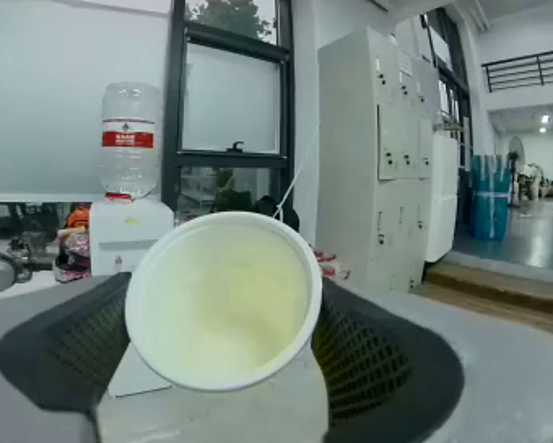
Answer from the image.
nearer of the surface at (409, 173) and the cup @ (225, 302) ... the cup @ (225, 302)
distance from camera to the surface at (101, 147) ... 70.2 centimeters
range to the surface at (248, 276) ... 10.1 centimeters
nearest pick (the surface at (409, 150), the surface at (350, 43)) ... the surface at (350, 43)
